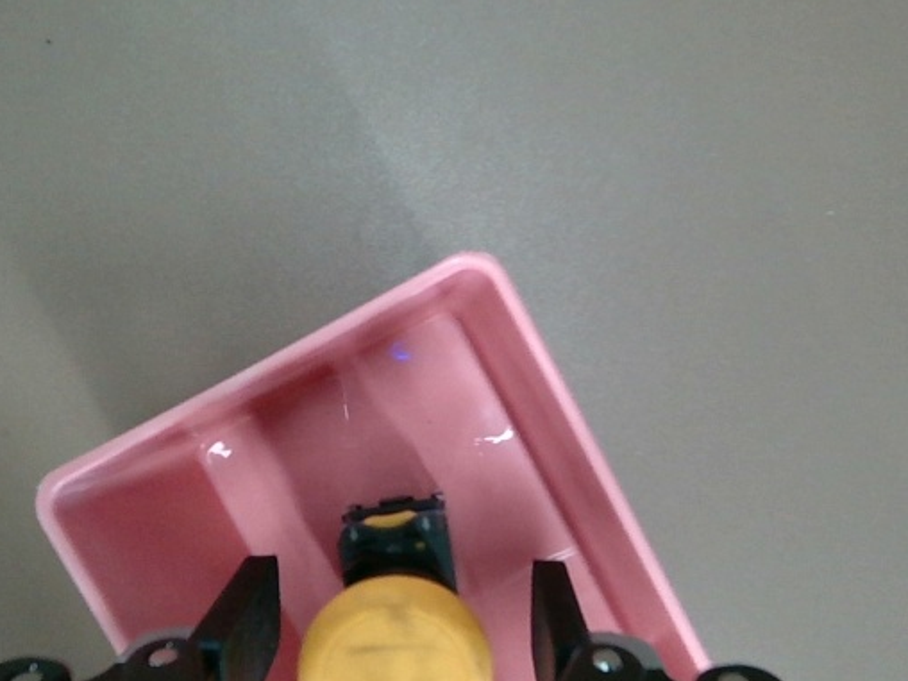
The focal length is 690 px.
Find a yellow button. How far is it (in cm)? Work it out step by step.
Position in the image: (397, 672)
Edges: (299, 672), (492, 672)
Apparent size = 492 - 299 = 193 px
True size ~ 3.9 cm
Distance = focal length * true size / apparent size = 690 * 3.9 / 193 = 13.9 cm
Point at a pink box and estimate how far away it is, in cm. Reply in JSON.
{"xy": [428, 390], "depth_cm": 21.4}
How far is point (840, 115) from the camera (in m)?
0.22
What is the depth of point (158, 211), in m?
0.21
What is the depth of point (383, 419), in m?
0.21
